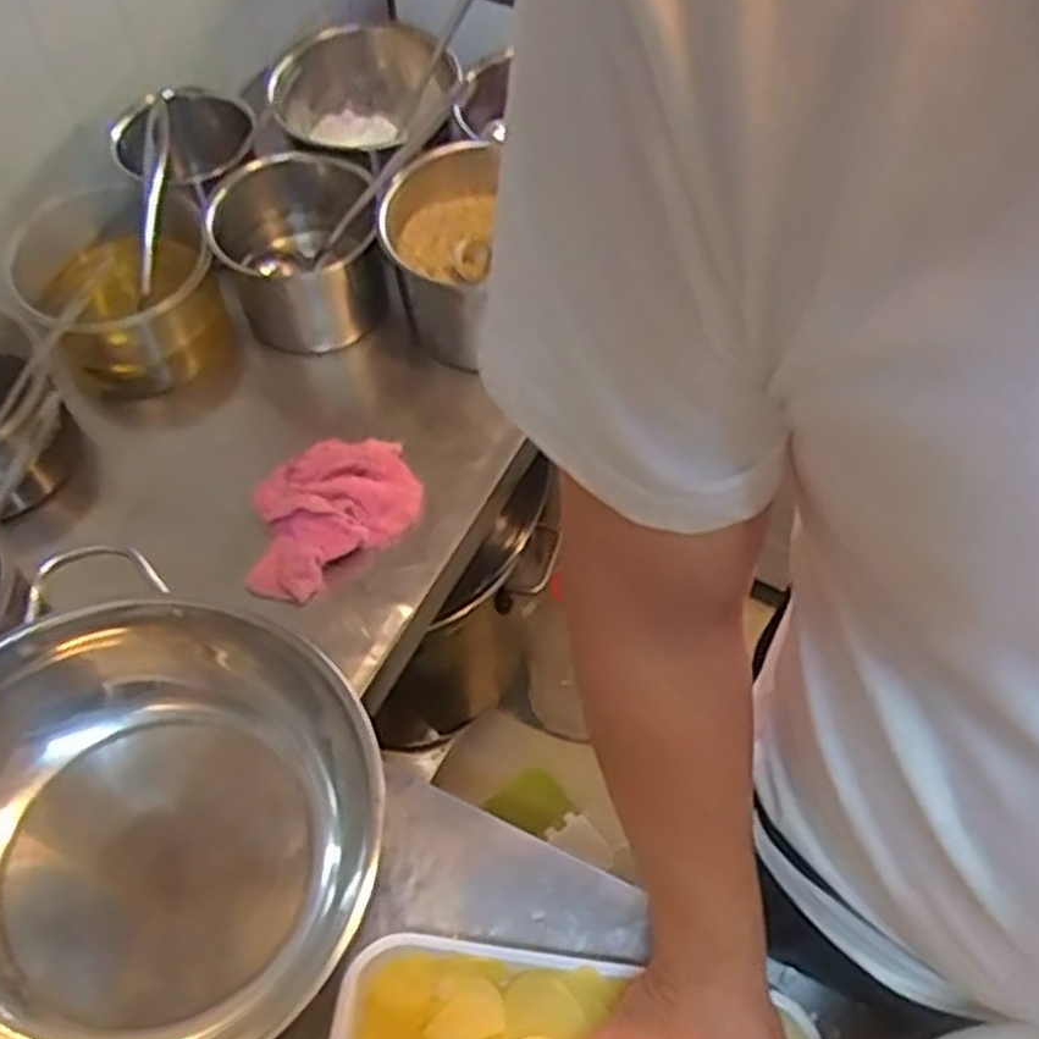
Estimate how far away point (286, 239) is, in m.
0.814
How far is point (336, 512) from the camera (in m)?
0.756
